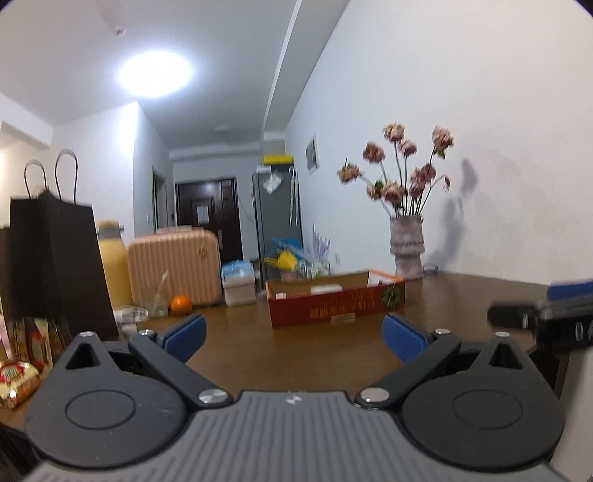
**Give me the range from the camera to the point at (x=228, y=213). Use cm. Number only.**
507.6

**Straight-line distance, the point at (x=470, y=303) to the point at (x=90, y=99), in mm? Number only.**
3677

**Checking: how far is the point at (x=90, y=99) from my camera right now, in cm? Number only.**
216.6

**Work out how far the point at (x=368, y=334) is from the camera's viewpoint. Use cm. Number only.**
49.6

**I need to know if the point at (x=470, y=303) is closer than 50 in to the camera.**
Yes

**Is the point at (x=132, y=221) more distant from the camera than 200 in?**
No

